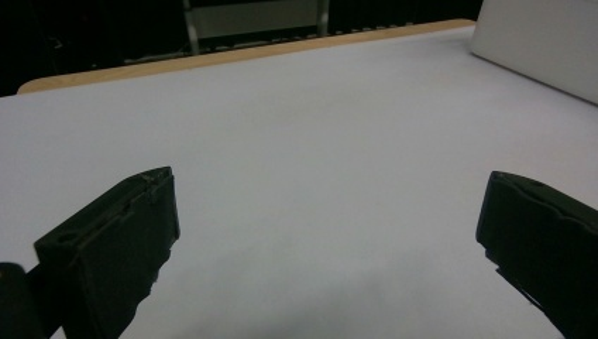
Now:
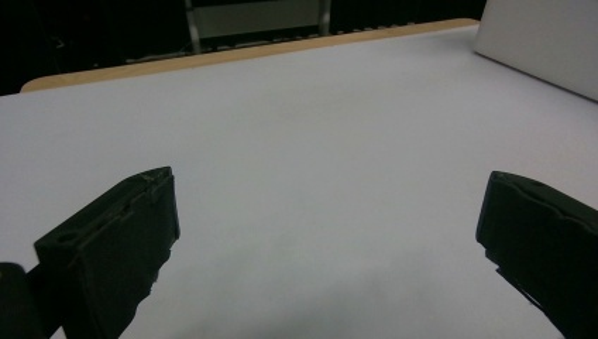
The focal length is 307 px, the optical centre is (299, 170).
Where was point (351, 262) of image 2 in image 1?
[348, 263]
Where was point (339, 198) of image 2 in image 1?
[336, 199]
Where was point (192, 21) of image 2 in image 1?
[190, 22]
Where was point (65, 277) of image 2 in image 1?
on the gripper
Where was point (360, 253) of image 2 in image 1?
[357, 255]
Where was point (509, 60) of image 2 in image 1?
[506, 61]
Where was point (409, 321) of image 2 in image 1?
[406, 322]
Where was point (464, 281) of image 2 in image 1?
[460, 283]
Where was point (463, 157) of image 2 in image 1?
[460, 158]
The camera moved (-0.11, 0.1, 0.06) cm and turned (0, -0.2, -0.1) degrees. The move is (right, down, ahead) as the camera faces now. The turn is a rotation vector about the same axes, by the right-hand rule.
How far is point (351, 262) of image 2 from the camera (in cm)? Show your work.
Same point in image 1: (348, 263)
Lens distortion: small
Corrected for the turn = (348, 263) rotated by (0, 0.2, 0.1) degrees = (349, 263)
Disparity in x = 349 − 351 = -2 px, too small to triangulate
Estimated depth ≈ 17.6 cm
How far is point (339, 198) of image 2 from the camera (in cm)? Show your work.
Same point in image 1: (336, 199)
Lens distortion: small
Corrected for the turn = (336, 199) rotated by (0, 0.2, 0.1) degrees = (337, 199)
Disparity in x = 337 − 339 = -2 px, too small to triangulate
Estimated depth ≈ 21.4 cm
